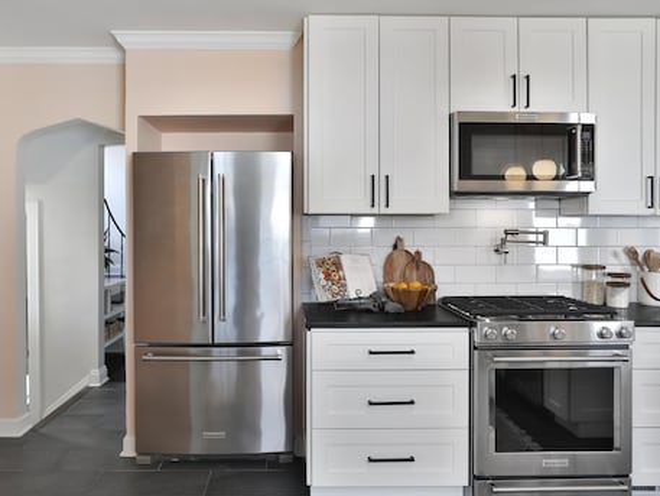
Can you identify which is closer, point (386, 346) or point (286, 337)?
point (386, 346)

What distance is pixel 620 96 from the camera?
2.96m

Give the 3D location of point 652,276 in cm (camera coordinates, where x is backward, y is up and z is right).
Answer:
(-311, -17, 185)

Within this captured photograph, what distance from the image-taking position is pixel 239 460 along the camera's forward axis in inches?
129

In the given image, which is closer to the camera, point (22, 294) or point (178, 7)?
point (178, 7)

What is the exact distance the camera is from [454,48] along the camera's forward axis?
2967 millimetres

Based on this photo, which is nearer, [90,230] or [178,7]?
[178,7]

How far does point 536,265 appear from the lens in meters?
3.31

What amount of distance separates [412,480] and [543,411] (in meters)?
0.71

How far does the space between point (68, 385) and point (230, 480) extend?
2.23 metres

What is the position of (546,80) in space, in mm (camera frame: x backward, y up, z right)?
(-2968, 910, 1178)

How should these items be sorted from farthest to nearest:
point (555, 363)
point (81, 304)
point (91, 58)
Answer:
point (81, 304) > point (91, 58) > point (555, 363)

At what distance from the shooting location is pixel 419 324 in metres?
2.62

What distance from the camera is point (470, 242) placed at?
131 inches

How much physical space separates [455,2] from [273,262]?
168cm

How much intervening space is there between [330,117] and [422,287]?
104 centimetres

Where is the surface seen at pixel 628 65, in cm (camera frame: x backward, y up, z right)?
(-296, 99, 163)

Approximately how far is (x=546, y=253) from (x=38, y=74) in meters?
3.40

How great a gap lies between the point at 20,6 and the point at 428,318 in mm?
2645

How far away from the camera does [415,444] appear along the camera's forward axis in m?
2.64

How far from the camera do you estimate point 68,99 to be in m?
3.60

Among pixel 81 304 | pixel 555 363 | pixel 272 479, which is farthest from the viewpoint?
pixel 81 304

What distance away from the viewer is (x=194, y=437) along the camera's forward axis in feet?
10.4
